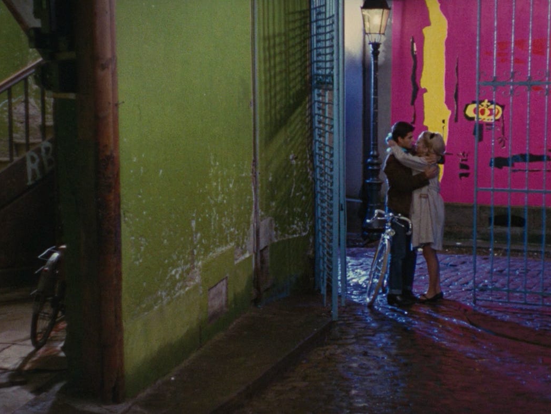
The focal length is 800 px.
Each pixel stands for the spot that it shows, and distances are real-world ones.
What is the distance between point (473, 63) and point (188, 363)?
8.24 metres

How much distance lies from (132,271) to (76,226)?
49 cm

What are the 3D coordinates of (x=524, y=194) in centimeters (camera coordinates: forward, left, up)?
(1234, -390, 19)

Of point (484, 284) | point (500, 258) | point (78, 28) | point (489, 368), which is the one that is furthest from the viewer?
point (500, 258)

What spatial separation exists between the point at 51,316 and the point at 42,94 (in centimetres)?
337

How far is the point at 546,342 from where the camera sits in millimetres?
7060

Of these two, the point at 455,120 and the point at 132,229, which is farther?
the point at 455,120

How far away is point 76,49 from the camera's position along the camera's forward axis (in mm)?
4960

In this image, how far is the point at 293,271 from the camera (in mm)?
8780

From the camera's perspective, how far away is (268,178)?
8.05 meters

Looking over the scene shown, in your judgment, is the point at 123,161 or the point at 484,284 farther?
the point at 484,284

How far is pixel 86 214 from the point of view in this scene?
5.04 meters

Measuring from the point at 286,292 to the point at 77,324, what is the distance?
3674mm

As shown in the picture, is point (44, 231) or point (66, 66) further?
point (44, 231)

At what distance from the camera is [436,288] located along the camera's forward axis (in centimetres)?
865

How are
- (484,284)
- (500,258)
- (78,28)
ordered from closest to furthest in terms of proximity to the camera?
1. (78,28)
2. (484,284)
3. (500,258)

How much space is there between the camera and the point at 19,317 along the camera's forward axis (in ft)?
25.8

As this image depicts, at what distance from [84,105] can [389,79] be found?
29.4 feet

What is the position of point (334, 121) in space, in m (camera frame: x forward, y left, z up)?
(7.37, -0.54, 0.79)

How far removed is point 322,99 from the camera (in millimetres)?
8885

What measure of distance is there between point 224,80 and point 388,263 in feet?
9.42

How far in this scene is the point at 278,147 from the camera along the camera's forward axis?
823 centimetres

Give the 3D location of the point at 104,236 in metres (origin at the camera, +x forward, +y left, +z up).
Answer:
(5.01, 1.06, -0.18)
